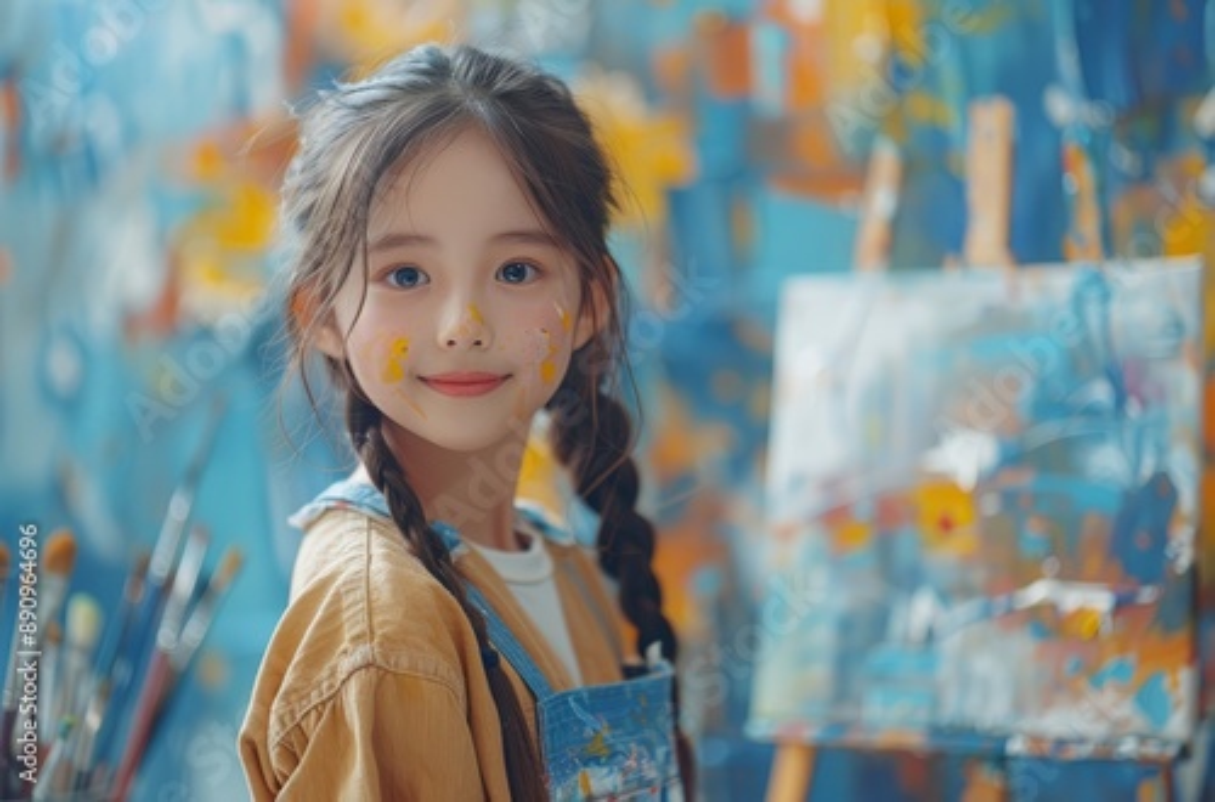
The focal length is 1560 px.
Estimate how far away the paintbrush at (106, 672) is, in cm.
190.2
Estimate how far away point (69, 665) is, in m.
1.870
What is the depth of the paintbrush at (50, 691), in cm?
178.2
